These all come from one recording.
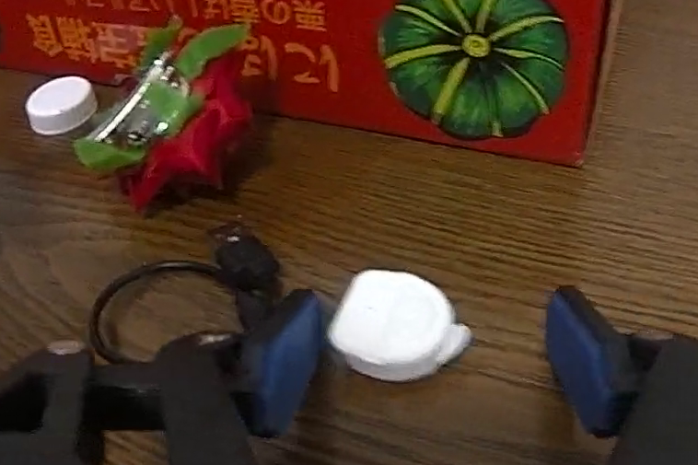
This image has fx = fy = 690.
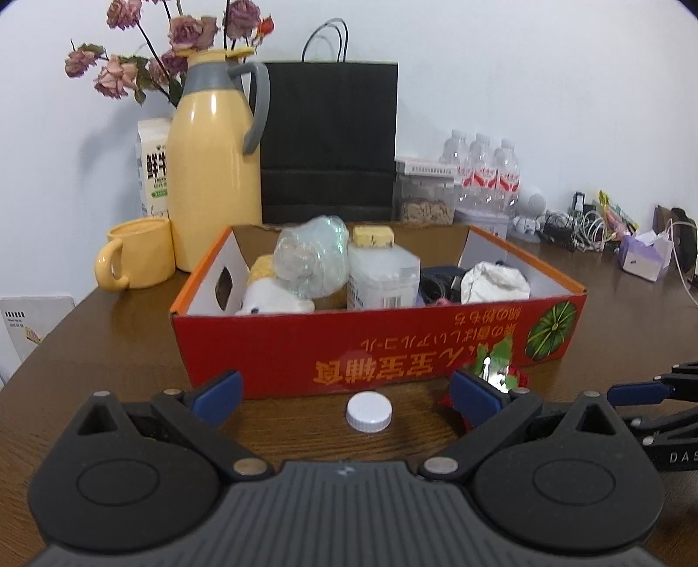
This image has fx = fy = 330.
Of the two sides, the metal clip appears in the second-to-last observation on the left.
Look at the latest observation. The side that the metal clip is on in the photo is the right.
